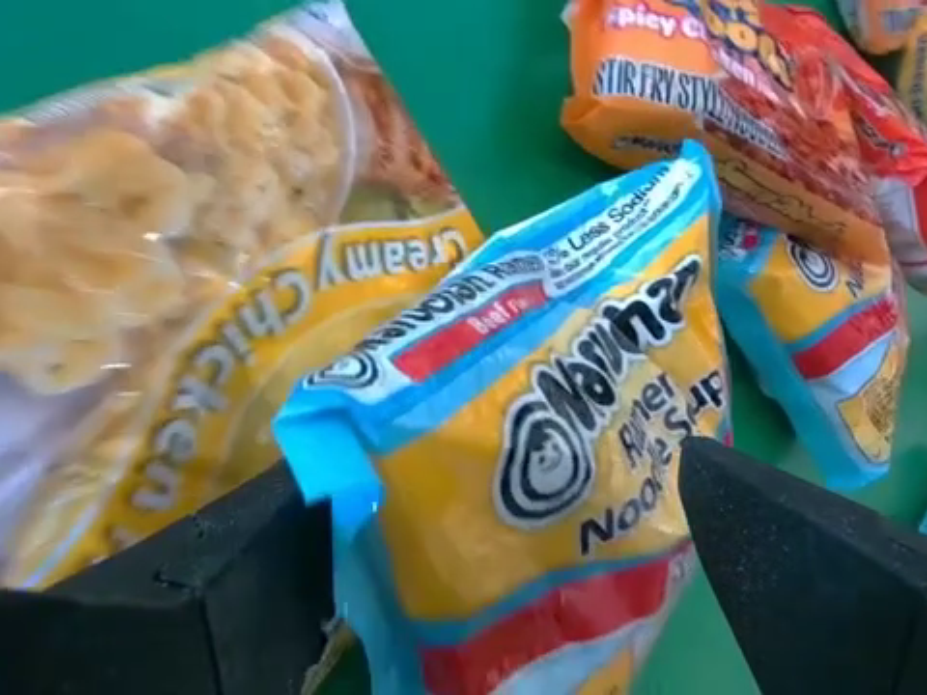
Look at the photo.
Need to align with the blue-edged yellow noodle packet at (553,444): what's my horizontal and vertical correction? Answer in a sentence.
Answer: Correction is 4mm right and 9mm up.
